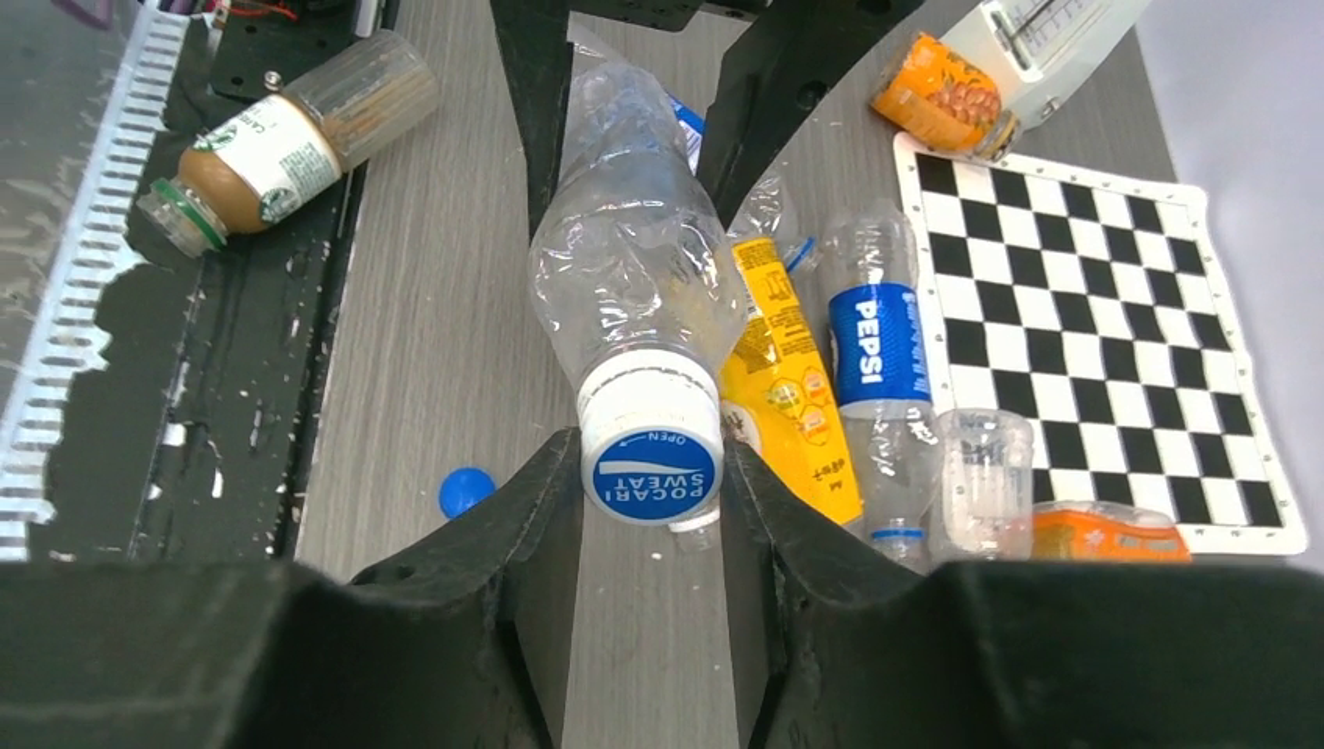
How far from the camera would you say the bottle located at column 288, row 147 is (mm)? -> 355
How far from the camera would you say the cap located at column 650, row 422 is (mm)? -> 130
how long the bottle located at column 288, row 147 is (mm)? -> 168
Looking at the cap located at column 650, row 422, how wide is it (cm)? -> 2.8
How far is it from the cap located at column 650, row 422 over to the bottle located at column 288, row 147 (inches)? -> 12.8
